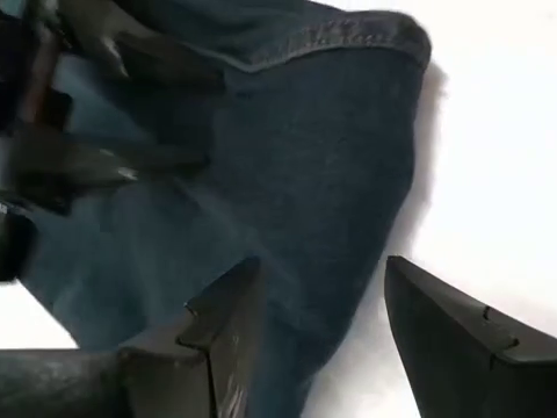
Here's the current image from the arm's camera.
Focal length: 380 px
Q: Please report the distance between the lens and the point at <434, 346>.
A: Approximately 7.5 cm.
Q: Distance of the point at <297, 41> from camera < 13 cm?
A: no
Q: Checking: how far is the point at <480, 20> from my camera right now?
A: Around 15.2 cm.
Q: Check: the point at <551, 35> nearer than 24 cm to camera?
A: yes
